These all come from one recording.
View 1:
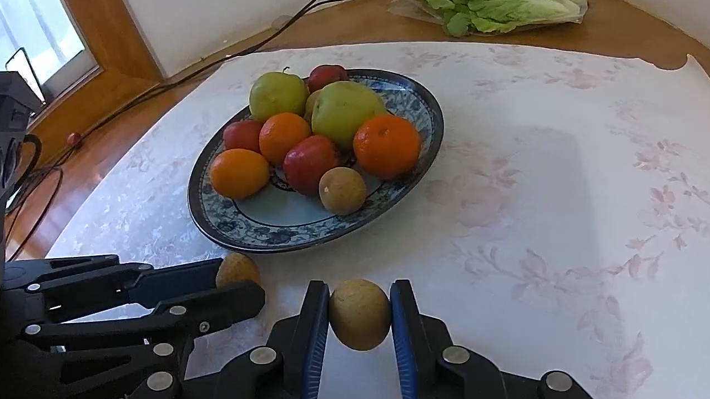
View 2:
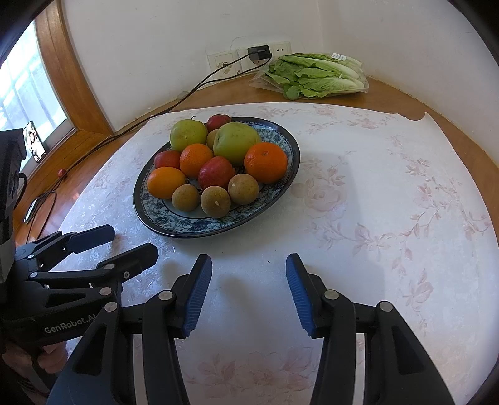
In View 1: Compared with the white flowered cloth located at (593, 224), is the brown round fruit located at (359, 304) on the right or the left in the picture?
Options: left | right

left

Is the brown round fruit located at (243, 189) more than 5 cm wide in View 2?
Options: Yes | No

No

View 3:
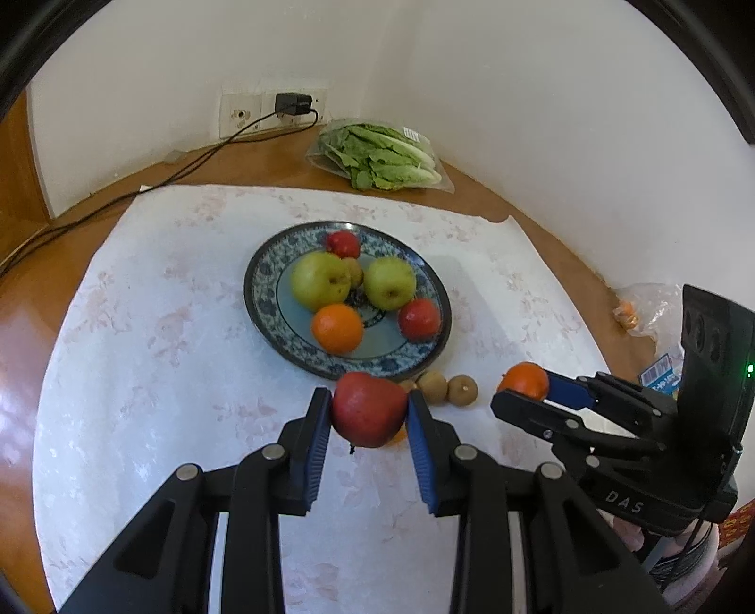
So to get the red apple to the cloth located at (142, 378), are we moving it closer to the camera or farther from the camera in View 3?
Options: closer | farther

farther

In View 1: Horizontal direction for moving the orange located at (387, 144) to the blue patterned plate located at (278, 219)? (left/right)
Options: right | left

left

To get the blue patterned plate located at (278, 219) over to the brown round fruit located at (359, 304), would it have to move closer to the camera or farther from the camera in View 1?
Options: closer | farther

closer

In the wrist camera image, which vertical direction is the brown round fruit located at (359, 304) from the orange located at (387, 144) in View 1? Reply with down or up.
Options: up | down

down

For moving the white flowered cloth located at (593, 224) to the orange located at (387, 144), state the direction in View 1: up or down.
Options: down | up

up

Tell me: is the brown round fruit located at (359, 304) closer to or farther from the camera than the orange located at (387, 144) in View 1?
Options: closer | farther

closer

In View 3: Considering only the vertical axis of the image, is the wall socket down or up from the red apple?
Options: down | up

up

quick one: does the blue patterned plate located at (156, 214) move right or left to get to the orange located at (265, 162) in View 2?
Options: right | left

right

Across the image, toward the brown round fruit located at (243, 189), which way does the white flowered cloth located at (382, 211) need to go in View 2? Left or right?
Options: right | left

left

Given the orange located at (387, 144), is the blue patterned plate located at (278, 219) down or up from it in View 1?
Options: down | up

down

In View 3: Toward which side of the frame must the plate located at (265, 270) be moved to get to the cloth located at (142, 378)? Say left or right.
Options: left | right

left

